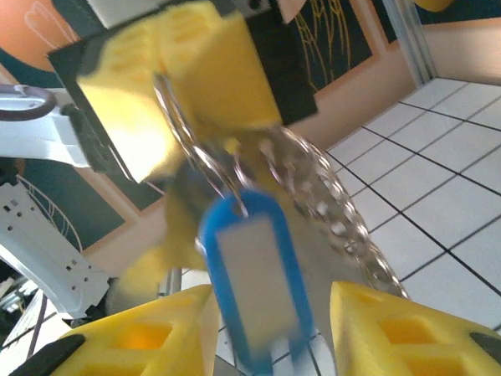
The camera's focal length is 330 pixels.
- If I drag the floor tiles at 469,217 straight toward the blue-headed silver key at 255,280, which way does it move in the image, right or left?
- Left.
- If I tell a helper to swap the floor tiles at 469,217 with the blue-headed silver key at 255,280, in which direction would they carry the floor tiles at 469,217 across the image, right or left?
- Left.
